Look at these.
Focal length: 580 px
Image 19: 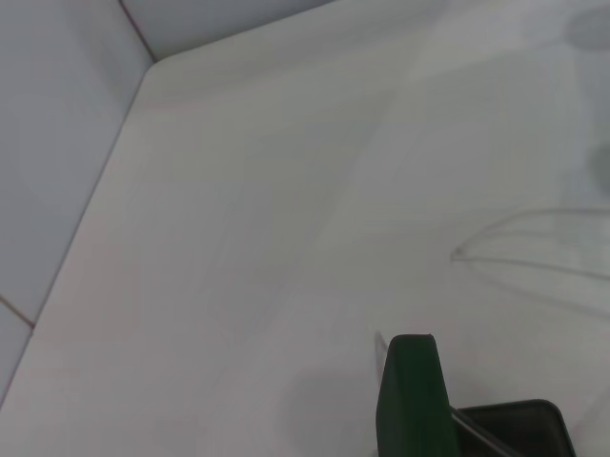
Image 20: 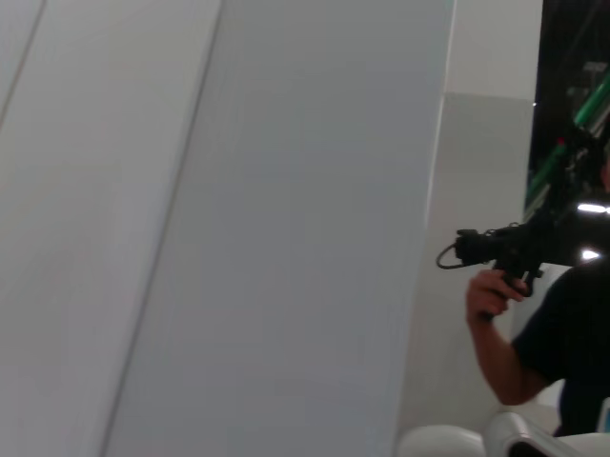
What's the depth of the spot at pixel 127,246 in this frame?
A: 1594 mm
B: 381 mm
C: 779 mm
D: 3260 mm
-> C: 779 mm
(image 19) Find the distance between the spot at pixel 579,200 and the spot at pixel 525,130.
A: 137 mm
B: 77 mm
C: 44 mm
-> B: 77 mm
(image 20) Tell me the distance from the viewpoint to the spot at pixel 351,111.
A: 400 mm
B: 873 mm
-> B: 873 mm
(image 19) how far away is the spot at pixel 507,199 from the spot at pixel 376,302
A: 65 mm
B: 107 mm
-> B: 107 mm
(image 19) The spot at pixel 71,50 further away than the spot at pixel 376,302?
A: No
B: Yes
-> B: Yes
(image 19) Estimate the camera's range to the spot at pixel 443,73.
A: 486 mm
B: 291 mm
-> A: 486 mm
